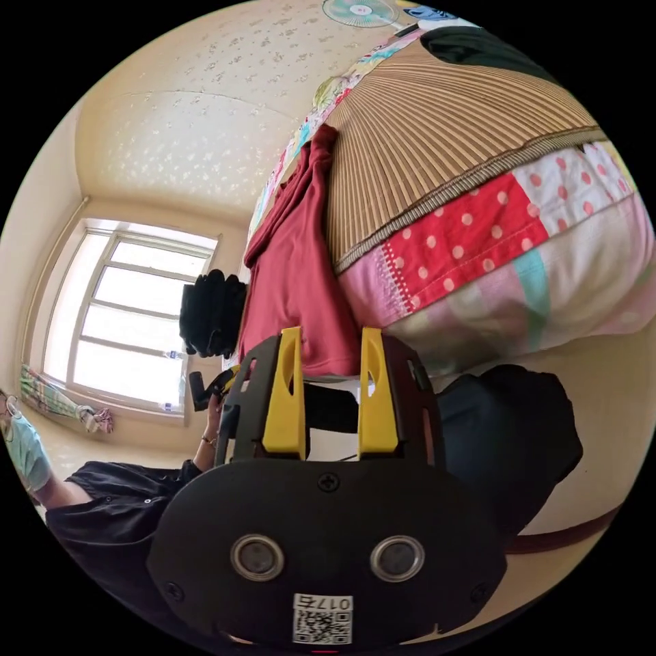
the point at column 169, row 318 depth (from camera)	1.66 meters
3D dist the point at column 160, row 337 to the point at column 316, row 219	2.23 meters
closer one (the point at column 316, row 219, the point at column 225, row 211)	the point at column 316, row 219
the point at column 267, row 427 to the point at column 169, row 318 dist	2.35 meters
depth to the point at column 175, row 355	1.62 meters
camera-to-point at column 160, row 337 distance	1.58 meters
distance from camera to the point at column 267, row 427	0.06 meters
